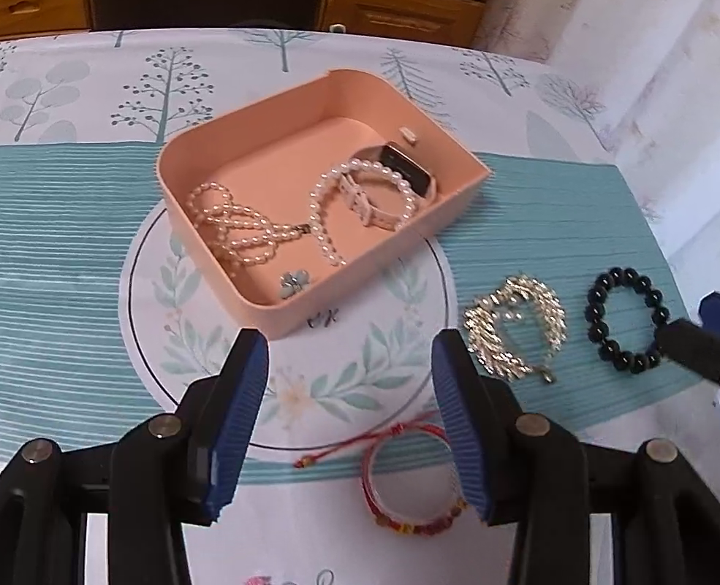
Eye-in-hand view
Measure pixel 290,385 to pixel 167,91, straight line. Report lengths in millimetres. Digits only.
254

What's the camera depth reading for pixel 167,91 in millimetres? Digits only.
315

Distance of pixel 290,385 from camera < 400 mm?
Yes

At what distance from the camera does pixel 526,272 appear in millimetres? Digits only.
306

